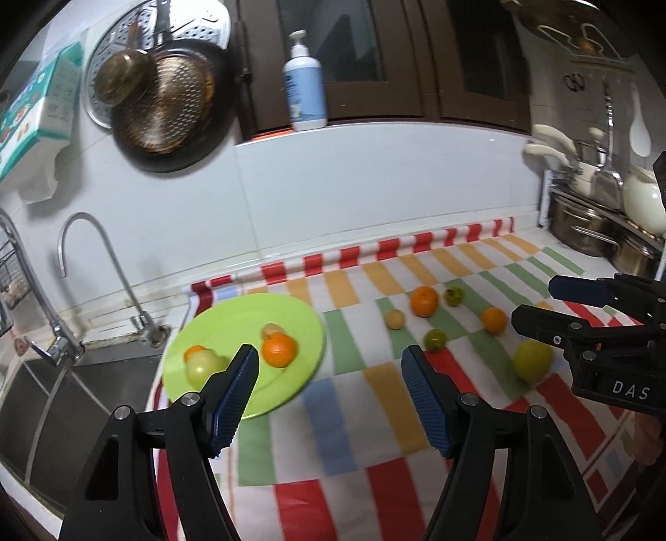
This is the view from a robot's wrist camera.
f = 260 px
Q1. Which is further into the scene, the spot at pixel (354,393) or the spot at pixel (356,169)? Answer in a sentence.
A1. The spot at pixel (356,169) is further away.

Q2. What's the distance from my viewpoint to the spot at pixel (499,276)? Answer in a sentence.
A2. It's about 377 millimeters away.

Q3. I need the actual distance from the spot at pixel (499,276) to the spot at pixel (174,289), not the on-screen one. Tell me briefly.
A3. Estimated: 592 millimeters.

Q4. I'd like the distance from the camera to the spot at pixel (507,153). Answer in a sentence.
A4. It's roughly 429 millimeters from the lens.

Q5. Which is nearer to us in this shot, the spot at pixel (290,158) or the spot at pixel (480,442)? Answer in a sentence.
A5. The spot at pixel (480,442) is closer to the camera.

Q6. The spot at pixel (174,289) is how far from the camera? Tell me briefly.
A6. Roughly 420 millimeters from the viewpoint.

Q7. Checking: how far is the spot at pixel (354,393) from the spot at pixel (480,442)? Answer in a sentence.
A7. It comes to 206 millimeters.

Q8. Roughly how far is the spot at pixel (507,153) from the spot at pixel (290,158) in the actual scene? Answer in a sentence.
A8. My estimate is 485 millimeters.

